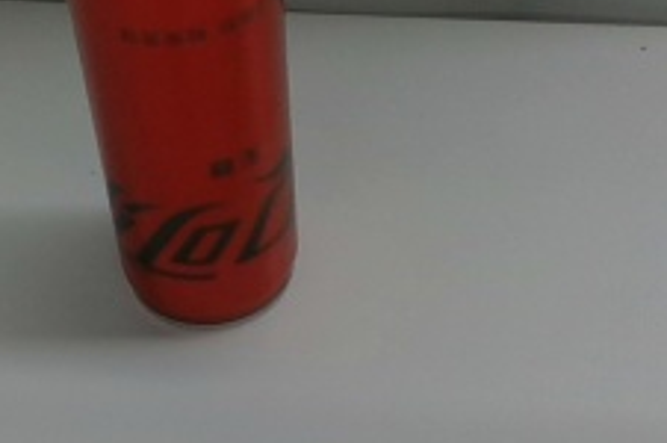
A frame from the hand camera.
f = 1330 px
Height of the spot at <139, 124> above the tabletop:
3.4in.
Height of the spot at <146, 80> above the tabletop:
4.0in.
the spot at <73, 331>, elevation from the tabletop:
0.0in.
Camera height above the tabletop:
12.7in.
